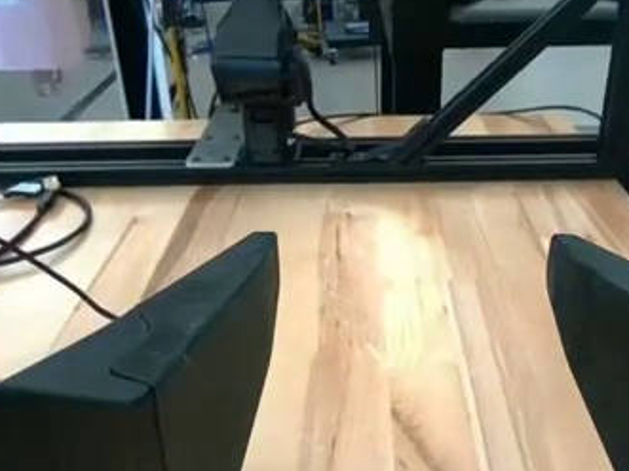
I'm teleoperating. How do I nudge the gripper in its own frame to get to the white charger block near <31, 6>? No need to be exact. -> left by 11 centimetres; up by 3 centimetres; forward by 9 centimetres
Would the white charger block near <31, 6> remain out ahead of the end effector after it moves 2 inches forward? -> yes
